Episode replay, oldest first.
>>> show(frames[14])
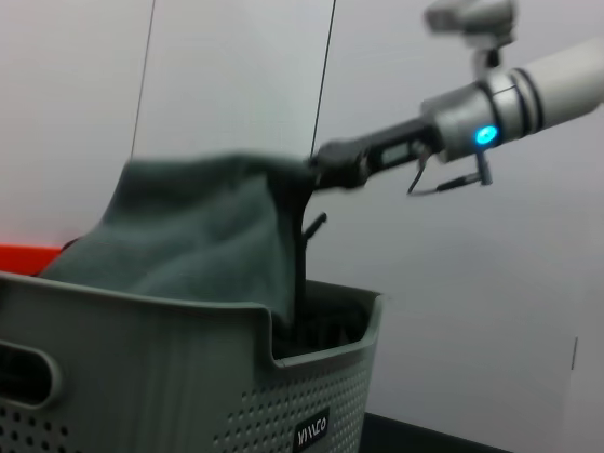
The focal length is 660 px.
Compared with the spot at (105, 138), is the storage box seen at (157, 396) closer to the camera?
yes
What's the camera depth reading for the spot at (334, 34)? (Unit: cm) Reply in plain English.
The depth at the spot at (334, 34) is 98.9 centimeters.
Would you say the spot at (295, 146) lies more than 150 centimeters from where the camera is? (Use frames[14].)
no
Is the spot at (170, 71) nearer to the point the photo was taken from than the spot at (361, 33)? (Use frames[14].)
yes
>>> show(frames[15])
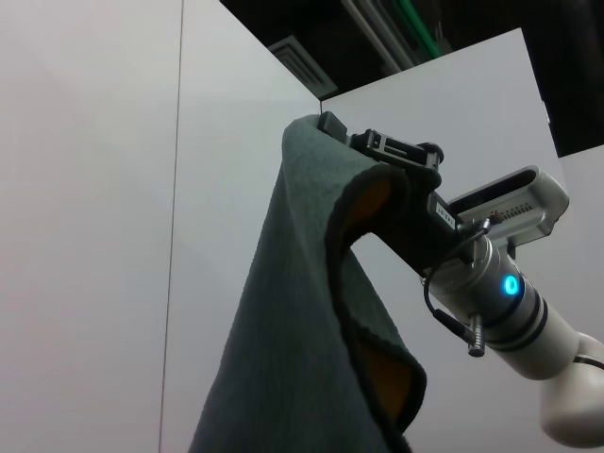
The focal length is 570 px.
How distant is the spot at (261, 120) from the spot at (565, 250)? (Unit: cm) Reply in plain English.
Measured in 3D, the distance from the spot at (565, 250) to the spot at (261, 120) is 50.7 centimeters.
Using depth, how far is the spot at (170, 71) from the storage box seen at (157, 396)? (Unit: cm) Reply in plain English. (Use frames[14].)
The 3D distance between the spot at (170, 71) and the storage box seen at (157, 396) comes to 43.9 centimeters.
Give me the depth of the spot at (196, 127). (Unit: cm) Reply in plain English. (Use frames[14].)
The depth at the spot at (196, 127) is 73.6 centimeters.
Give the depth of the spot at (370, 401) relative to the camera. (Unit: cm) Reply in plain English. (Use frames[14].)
Relative to the camera, the spot at (370, 401) sits at a depth of 93.4 centimeters.
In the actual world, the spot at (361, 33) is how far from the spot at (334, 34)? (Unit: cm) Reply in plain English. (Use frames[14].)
The direct distance between the spot at (361, 33) and the spot at (334, 34) works out to 4.0 centimeters.
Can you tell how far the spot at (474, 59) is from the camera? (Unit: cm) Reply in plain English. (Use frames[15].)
The spot at (474, 59) is at a depth of 102.9 centimeters.
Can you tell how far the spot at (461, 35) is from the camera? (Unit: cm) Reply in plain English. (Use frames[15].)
Along the camera's viewing axis, the spot at (461, 35) is 307.8 centimeters out.
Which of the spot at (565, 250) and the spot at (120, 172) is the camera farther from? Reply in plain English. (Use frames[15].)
Of the spot at (565, 250) and the spot at (120, 172), the one with the larger depth is the spot at (565, 250).
